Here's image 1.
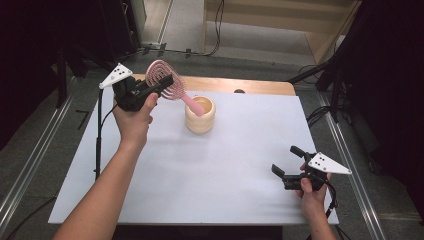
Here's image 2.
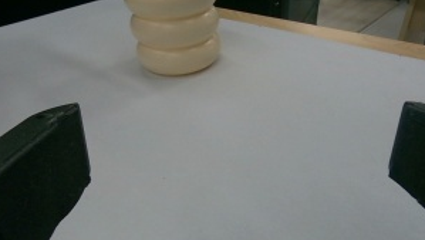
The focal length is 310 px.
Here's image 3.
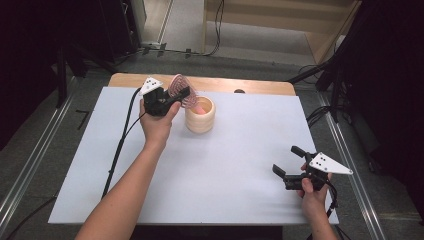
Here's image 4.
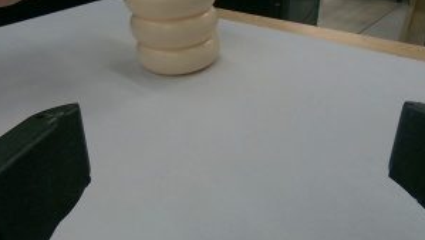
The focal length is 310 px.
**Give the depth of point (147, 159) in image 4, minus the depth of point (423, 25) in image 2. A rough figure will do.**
-42 inches

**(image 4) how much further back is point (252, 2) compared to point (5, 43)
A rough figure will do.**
around 41 inches

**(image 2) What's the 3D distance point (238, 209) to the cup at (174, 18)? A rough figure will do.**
around 8 inches

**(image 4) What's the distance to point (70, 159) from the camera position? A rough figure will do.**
around 3 inches

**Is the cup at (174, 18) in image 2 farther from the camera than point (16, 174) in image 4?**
yes

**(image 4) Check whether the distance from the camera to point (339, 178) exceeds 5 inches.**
yes

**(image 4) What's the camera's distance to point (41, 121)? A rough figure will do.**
around 3 inches

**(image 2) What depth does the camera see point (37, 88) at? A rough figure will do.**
around 14 inches

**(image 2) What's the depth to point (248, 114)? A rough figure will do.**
around 11 inches

